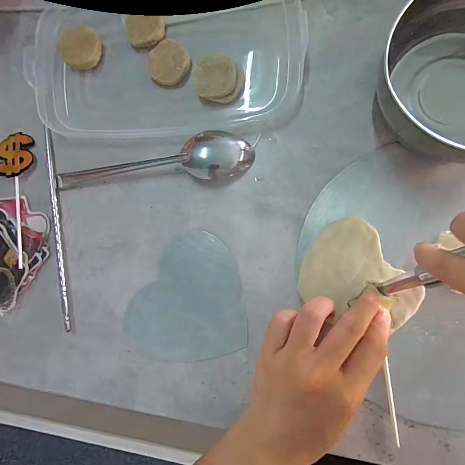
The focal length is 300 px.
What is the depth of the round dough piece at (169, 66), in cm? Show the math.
Endpoints: (169, 38), (169, 87)
Actual span: about 4.3 cm
Span in pixels = 87 - 38 = 49 px
Depth = focal length * actual span / span in pixels = 300 * 4.3 / 49 = 26.3 cm
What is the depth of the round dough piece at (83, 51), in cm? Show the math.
Endpoints: (80, 25), (80, 71)
Actual span: about 4.3 cm
Span in pixels = 71 - 25 = 46 px
Depth = focal length * actual span / span in pixels = 300 * 4.3 / 46 = 28.0 cm
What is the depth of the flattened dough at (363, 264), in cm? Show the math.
Endpoints: (309, 246), (421, 304)
Actual span: about 9.6 cm
Span in pixels = sqrt((421 - 309)^2 + (304 - 246)^2) = 126 px
Depth = focal length * actual span / span in pixels = 300 * 9.6 / 126 = 22.9 cm
